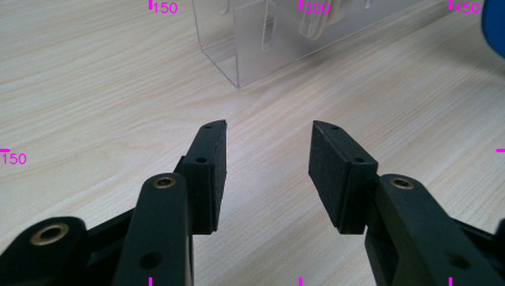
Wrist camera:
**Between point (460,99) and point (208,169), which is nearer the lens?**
point (208,169)

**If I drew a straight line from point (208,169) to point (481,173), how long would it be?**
7.5 inches

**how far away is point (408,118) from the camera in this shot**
7.8 inches

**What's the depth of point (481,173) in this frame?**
6.8 inches

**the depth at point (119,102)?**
8.1 inches

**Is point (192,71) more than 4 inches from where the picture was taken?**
yes

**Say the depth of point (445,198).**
6.4 inches

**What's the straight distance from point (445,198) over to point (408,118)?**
2.6 inches

